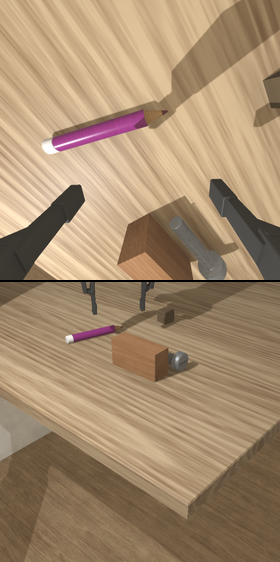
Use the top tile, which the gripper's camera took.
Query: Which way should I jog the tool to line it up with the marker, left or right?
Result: left
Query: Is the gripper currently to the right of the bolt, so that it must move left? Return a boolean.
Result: false
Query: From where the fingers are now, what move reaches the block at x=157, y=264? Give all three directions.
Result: 1 centimeter right, 10 centimeters down, 1 centimeter forward
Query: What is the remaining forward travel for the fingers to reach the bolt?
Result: 4 centimeters
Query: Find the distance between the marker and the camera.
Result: 15 centimeters
